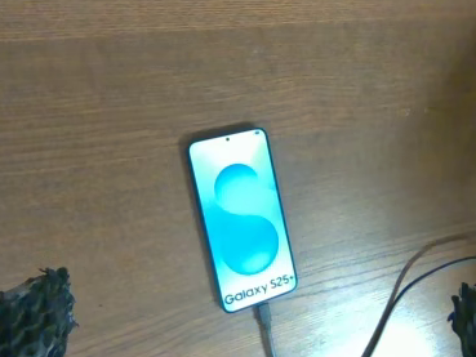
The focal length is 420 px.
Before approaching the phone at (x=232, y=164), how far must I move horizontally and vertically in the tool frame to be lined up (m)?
The gripper should go 0.034 m to the left and 0.102 m down.
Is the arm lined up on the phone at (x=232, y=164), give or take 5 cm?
no
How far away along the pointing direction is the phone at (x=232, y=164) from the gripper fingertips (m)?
It's 0.263 m.
